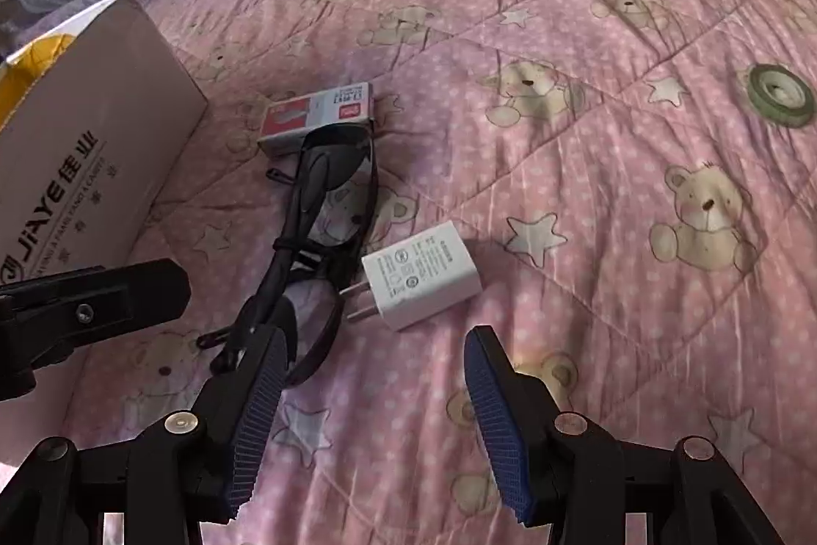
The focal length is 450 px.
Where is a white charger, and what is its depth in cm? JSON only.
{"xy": [422, 274], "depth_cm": 17.8}
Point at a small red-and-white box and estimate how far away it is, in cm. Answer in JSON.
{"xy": [288, 121], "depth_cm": 26.6}
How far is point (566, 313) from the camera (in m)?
0.167
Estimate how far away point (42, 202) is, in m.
0.206
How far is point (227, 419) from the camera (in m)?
0.079
